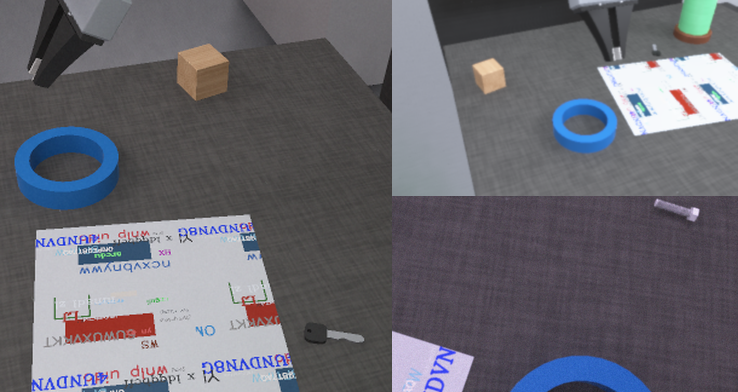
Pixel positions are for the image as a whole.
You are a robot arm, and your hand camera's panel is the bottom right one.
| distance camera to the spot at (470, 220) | 269mm. |
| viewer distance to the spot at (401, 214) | 262mm. |
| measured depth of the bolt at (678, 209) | 289mm. |
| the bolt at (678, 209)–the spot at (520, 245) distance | 120mm. |
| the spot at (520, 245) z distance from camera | 270mm. |
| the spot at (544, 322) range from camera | 259mm. |
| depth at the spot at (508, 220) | 273mm. |
